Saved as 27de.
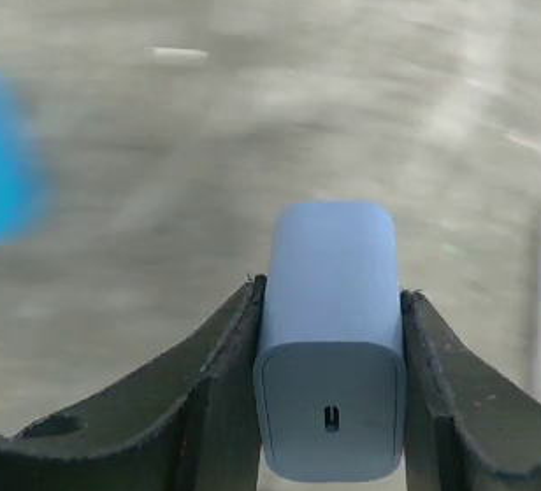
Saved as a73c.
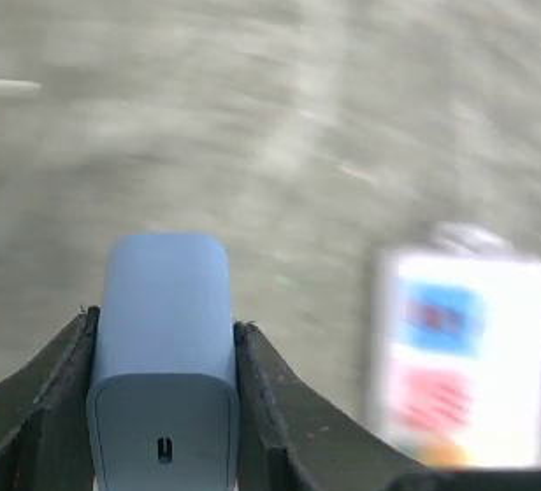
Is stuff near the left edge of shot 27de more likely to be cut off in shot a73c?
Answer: yes
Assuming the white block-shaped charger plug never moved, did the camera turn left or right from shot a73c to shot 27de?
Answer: left
